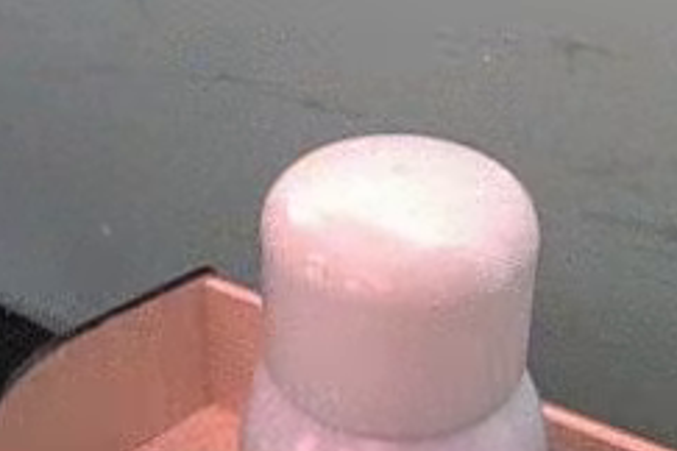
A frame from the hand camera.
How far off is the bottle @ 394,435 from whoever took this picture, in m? ~0.126 metres.
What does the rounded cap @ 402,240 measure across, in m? ~0.031 metres.
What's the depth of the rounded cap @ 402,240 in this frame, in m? ~0.118 metres.
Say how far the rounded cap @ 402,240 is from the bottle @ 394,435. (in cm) ~2.4 centimetres.
